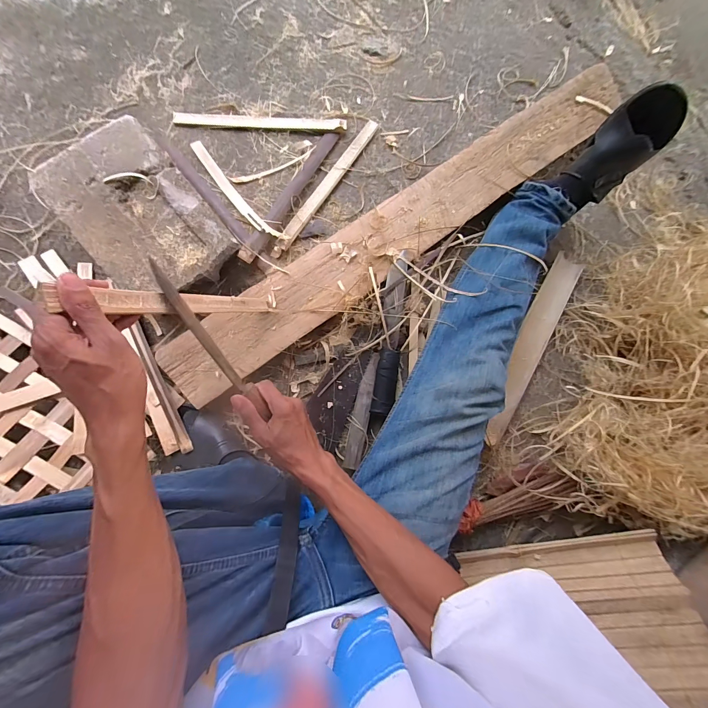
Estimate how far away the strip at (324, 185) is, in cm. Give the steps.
Opposite edges: (376, 122), (272, 256)
Physical size: about 35.2 cm
Size in pixels = sqrt((376 - 272)^2 + (256 - 122)^2) = 170 px
Focal length: about 320 px
Distance from the camera = focal length * physical size / size in pixels = 320 * 35.2 / 170 = 66.3 cm
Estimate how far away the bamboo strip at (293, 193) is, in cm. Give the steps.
Opposite edges: (336, 133), (244, 261)
Physical size: about 31.7 cm
Size in pixels = sqrt((336 - 244)^2 + (261 - 133)^2) = 158 px
Distance from the camera = focal length * physical size / size in pixels = 320 * 31.7 / 158 = 64.2 cm
